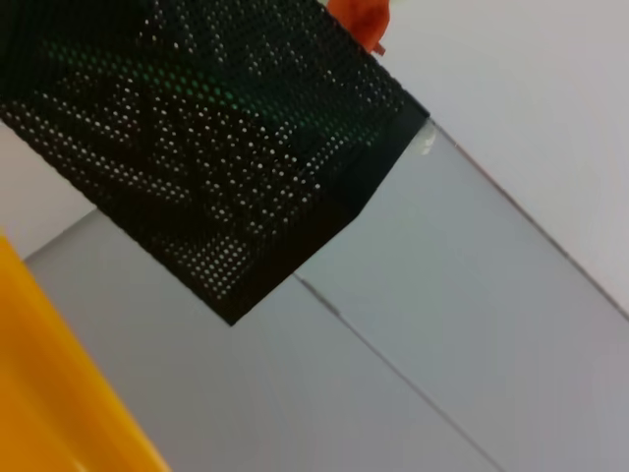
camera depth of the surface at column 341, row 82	18.5 cm.
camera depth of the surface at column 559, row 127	78.9 cm.
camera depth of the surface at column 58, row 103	17.5 cm.
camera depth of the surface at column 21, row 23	16.7 cm.
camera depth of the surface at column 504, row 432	60.3 cm.
